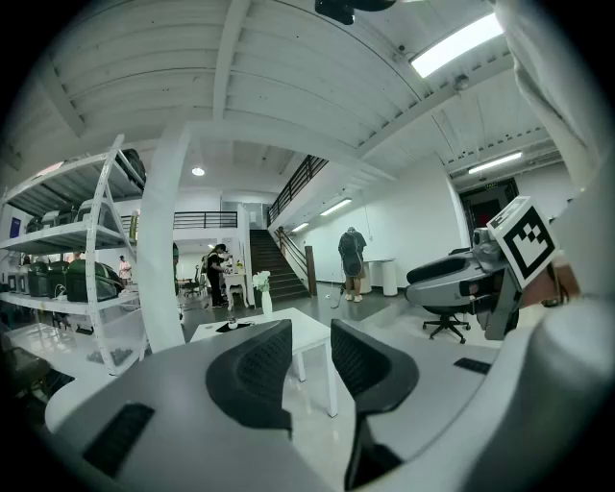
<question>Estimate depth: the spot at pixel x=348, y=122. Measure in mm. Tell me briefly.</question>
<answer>From the lens, the spot at pixel x=348, y=122 is about 1547mm away.</answer>
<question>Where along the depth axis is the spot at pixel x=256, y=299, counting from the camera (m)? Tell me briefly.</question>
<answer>From the viewpoint of this photo, the spot at pixel x=256, y=299 is 2.867m away.</answer>
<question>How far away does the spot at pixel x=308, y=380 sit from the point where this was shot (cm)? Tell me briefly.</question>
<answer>From the viewpoint of this photo, the spot at pixel x=308, y=380 is 114.8cm away.</answer>
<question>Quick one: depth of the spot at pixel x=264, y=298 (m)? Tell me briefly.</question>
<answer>The camera is separated from the spot at pixel x=264, y=298 by 1.039m.</answer>
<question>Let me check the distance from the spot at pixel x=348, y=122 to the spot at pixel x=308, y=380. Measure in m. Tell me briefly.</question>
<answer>Straight-line distance, the spot at pixel x=348, y=122 to the spot at pixel x=308, y=380: 3.052m.</answer>
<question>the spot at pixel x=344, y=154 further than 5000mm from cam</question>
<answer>No</answer>
